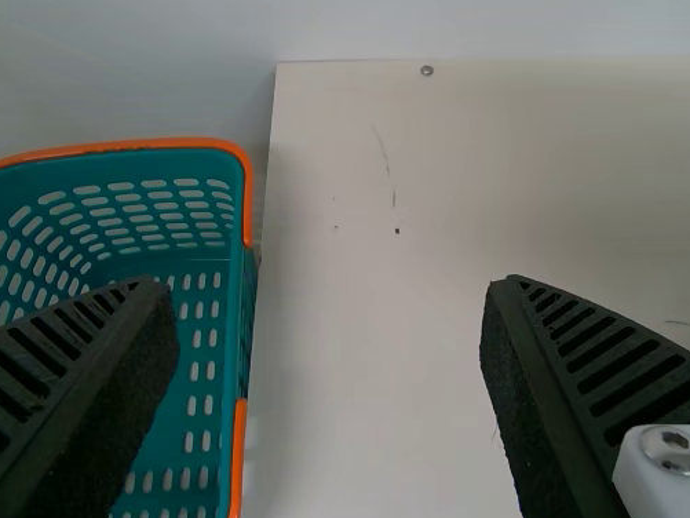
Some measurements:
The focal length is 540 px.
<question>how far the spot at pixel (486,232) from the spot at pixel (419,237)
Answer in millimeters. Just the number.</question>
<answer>62</answer>
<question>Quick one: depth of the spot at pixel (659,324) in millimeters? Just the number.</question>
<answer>438</answer>
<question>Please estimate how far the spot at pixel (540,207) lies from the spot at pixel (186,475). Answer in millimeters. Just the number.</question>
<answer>394</answer>
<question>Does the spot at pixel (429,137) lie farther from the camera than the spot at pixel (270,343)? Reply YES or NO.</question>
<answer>YES</answer>
